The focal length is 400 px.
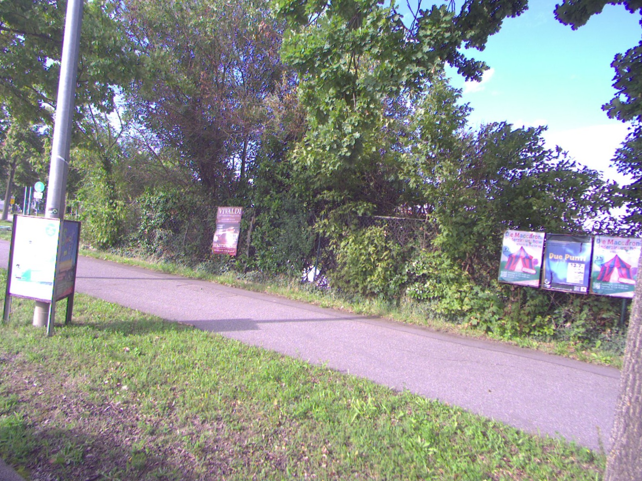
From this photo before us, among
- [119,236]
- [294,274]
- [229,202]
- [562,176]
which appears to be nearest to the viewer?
[562,176]

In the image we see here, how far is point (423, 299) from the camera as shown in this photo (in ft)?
24.2

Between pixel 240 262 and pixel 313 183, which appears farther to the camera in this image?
pixel 240 262

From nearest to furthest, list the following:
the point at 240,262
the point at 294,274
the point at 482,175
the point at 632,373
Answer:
the point at 632,373 < the point at 482,175 < the point at 294,274 < the point at 240,262

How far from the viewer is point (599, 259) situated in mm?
6128

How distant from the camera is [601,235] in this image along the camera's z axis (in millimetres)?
6853

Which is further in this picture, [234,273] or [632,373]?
[234,273]

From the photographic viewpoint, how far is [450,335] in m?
6.46

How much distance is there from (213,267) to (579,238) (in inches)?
305

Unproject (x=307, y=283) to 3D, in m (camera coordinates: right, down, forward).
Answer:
(-0.30, 0.91, 8.66)

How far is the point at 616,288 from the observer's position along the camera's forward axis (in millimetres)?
6061

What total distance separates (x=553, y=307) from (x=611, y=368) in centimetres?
151

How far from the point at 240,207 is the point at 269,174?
117cm

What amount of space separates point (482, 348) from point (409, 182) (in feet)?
10.9

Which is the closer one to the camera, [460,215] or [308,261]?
[460,215]

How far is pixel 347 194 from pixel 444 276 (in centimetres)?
256

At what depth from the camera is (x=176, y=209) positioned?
1066 cm

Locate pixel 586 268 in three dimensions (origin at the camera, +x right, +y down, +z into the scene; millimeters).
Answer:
(4065, 422, 6214)

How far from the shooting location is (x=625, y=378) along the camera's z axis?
16.7ft

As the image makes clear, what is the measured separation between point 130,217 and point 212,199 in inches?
118

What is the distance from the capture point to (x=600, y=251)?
243 inches

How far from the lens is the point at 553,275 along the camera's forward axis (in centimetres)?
643

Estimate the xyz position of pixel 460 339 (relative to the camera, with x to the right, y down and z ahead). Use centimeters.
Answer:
(217, 150, 625)
